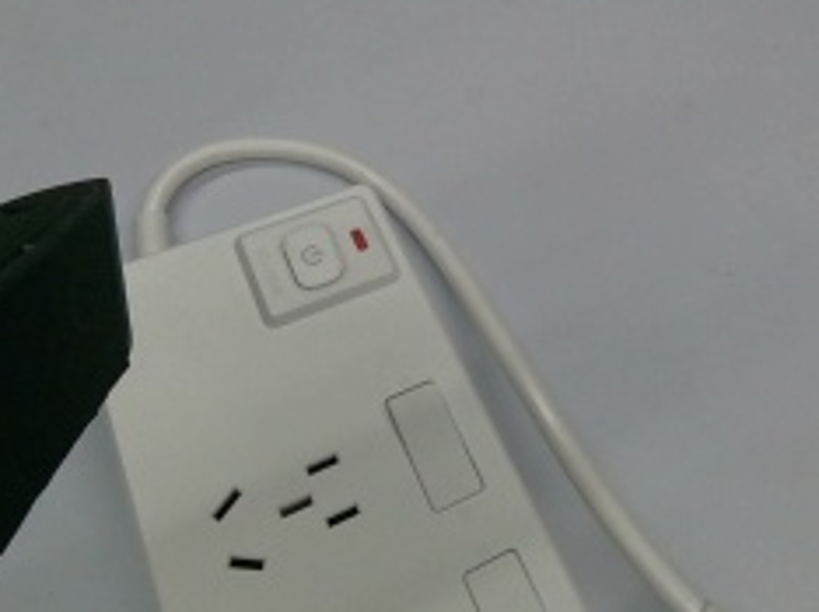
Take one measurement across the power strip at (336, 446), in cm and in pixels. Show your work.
True span: about 8.5 cm
Opposite edges: (137, 514), (479, 399)
Span in the image = sqrt((479 - 137)^2 + (514 - 399)^2) = 361 px
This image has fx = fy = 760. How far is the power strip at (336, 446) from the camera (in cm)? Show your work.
Distance from the camera = focal length * true span / span in the image = 760 * 8.5 / 361 = 17.9 cm
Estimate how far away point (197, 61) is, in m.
0.273
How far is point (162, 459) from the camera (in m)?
0.179
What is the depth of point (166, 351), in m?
0.192
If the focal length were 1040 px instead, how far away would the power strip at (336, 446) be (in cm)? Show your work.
Distance from the camera = focal length * true span / span in the image = 1040 * 8.5 / 361 = 24.5 cm
